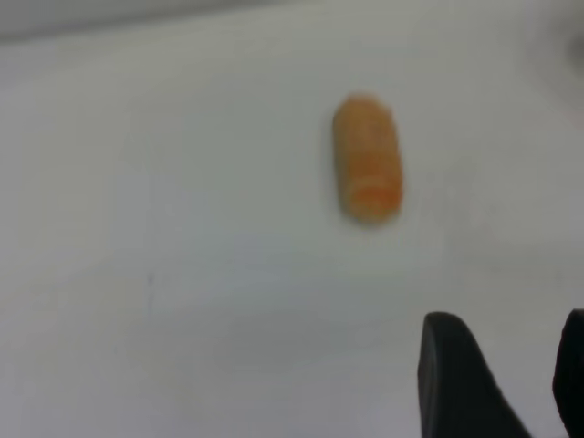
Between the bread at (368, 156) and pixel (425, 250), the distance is 10 centimeters.
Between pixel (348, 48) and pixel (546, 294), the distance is 37 centimeters.
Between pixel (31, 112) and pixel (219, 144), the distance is 22 centimeters.
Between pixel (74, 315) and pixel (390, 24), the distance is 50 centimeters.
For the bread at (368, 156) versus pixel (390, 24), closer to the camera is the bread at (368, 156).
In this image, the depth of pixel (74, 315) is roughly 48 centimeters.
